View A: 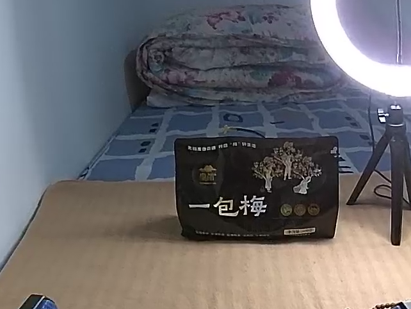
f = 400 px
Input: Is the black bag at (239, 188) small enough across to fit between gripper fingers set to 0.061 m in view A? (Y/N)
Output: N.
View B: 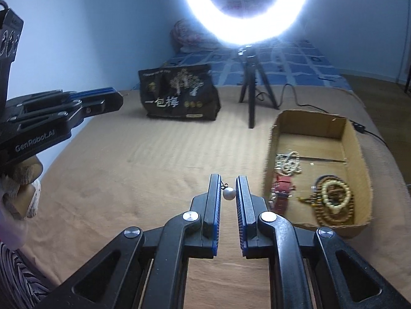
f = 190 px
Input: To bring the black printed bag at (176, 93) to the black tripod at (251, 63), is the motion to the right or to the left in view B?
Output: Right.
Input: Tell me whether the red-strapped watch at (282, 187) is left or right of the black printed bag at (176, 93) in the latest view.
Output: Right.
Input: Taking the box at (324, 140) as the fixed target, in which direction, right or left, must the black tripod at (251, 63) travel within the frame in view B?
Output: Right.
